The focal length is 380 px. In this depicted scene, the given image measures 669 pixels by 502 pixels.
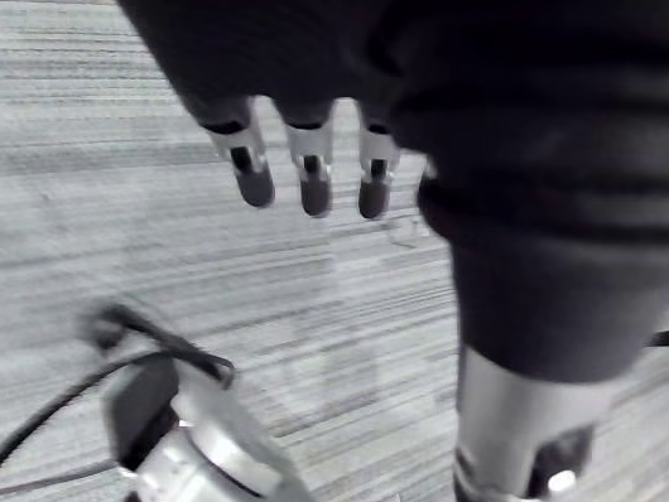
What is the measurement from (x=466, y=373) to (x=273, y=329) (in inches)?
20.75

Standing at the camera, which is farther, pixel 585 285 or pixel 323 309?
pixel 323 309

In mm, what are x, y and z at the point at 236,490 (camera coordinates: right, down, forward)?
(-58, 144, 226)

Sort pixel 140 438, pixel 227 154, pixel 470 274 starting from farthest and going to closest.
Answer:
pixel 140 438, pixel 227 154, pixel 470 274

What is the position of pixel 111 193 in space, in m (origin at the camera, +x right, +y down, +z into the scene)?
(-0.314, -0.080, 0.568)

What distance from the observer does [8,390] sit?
19.19 inches

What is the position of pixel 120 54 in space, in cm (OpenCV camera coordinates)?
(-31.7, -29.1, 60.8)

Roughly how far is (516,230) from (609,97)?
23mm

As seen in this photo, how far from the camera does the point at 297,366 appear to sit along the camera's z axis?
1.954 ft

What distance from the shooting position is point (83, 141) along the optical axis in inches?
22.44

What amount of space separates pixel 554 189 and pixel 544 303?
0.023 m

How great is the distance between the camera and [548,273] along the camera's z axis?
6.5cm

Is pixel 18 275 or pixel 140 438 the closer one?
pixel 140 438

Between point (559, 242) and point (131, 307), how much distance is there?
58.6 centimetres

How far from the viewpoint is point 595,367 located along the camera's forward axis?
0.075m

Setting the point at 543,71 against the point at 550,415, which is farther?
the point at 550,415

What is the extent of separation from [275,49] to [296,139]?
0.094 metres

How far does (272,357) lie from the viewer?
0.587 metres

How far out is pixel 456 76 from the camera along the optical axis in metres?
0.051

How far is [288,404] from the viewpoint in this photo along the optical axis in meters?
0.579

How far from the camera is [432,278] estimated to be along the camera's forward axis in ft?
2.302

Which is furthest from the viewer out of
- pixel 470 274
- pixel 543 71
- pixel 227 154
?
pixel 227 154

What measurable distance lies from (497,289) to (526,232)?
0.015m
